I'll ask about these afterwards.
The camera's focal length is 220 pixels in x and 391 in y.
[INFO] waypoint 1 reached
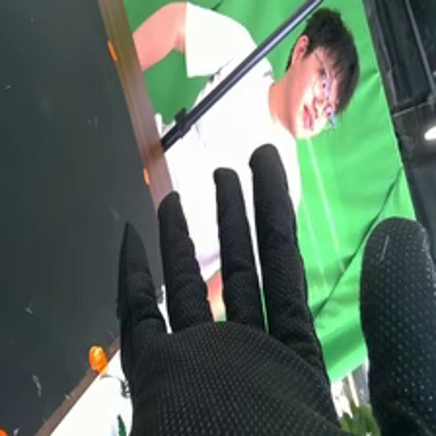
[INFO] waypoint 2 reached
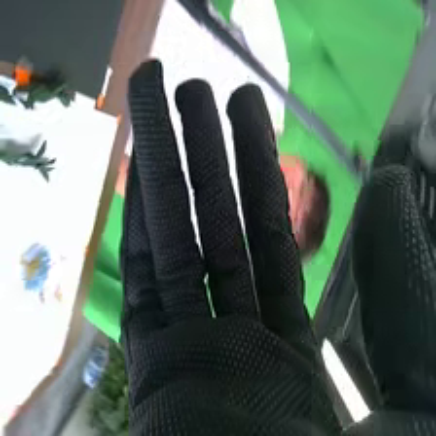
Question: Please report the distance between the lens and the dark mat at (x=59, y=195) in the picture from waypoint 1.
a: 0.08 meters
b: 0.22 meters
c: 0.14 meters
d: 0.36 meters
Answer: b

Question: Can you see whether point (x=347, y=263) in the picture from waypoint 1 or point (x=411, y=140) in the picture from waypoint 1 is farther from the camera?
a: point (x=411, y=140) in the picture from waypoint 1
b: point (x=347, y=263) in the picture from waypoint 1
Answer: a

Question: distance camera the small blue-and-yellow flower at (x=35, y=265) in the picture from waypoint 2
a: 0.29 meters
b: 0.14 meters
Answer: a

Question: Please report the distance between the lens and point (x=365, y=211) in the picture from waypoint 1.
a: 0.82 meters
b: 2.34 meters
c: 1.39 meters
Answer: c

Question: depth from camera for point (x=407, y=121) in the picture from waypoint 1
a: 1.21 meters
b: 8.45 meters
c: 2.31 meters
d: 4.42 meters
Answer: c

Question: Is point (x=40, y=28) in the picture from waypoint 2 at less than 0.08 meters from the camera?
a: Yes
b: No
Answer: b

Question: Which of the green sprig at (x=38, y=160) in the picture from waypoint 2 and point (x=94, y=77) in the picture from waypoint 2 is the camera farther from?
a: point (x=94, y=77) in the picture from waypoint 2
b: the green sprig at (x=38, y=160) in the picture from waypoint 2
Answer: a

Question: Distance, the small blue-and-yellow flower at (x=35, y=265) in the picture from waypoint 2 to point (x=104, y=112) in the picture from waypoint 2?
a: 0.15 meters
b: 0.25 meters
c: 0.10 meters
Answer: a

